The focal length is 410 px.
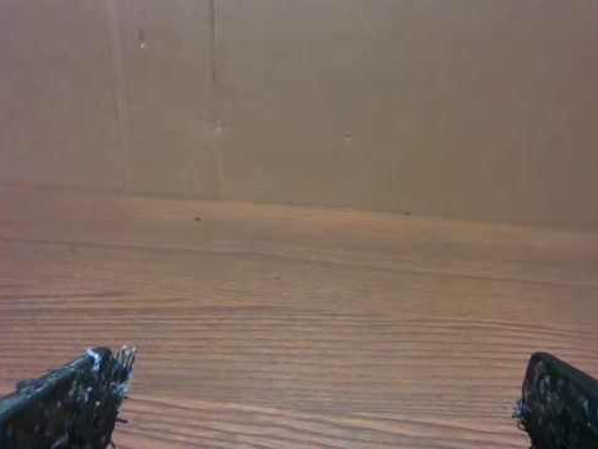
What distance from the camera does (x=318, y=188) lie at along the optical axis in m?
0.630

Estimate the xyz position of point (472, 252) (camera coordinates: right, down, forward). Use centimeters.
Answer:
(23.1, 3.7, 52.1)

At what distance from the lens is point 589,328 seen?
0.385m

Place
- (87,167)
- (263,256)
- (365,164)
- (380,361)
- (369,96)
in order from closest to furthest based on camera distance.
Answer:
(380,361), (263,256), (369,96), (365,164), (87,167)

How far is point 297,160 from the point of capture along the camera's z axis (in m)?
0.615

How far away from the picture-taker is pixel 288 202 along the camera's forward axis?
0.646 meters

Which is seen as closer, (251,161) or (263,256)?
(263,256)

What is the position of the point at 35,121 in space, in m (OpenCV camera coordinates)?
(-0.395, -0.155, 0.635)

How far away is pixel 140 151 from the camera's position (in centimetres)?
63.7

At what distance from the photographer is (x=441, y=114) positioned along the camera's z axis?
562 millimetres

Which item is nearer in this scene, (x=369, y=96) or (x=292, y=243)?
(x=292, y=243)

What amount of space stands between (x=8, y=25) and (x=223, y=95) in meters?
0.304

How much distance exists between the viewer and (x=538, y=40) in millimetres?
506

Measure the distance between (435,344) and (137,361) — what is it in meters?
0.259

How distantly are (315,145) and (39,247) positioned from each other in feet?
1.238

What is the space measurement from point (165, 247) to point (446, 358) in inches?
13.70

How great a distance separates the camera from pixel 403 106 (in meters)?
0.564

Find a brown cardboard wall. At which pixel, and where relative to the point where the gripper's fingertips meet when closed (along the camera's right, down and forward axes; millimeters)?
[370, 100], offset (95, -210, 470)
